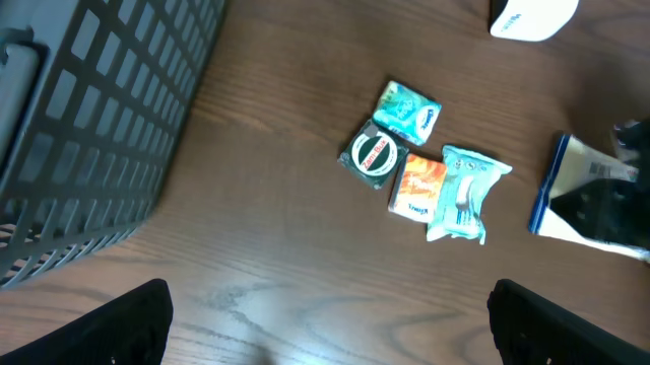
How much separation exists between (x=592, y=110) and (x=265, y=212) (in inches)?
18.56

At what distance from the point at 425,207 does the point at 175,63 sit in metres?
0.310

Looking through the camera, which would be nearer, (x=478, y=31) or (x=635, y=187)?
(x=635, y=187)

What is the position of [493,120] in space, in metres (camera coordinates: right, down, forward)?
(0.224, -0.085, 0.445)

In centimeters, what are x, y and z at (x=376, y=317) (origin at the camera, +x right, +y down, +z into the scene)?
(6.1, 17.0, 41.3)

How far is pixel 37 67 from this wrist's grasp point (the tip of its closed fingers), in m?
0.172

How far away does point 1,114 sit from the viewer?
0.144 m

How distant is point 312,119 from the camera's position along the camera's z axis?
426mm

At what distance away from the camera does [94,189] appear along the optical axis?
0.771 ft

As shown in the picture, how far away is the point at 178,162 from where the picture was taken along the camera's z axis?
0.409m

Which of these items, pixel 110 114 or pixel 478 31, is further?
pixel 478 31

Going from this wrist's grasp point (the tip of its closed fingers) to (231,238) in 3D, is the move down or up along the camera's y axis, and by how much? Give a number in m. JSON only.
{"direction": "down", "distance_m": 0.036}

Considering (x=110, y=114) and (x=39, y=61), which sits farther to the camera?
(x=110, y=114)

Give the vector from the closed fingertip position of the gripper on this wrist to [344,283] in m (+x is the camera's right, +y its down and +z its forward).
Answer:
(0.023, 0.093, 0.318)

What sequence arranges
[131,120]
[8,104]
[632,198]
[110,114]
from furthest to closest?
[632,198] > [131,120] > [110,114] > [8,104]

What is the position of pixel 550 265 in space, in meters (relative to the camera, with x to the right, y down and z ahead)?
(0.297, 0.110, 0.435)

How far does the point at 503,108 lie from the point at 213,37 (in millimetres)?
388

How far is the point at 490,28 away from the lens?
1.478 feet

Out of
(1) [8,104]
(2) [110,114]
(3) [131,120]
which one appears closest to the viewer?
(1) [8,104]

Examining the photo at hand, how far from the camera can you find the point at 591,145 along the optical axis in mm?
452

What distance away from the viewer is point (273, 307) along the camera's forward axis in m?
0.404

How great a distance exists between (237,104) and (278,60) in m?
0.080

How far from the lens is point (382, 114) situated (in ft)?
1.331

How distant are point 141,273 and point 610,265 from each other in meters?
0.609

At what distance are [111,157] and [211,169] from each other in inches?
6.67

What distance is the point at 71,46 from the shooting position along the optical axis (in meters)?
0.169

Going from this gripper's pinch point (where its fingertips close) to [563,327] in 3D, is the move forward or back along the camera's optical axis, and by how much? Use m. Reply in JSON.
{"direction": "back", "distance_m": 0.029}
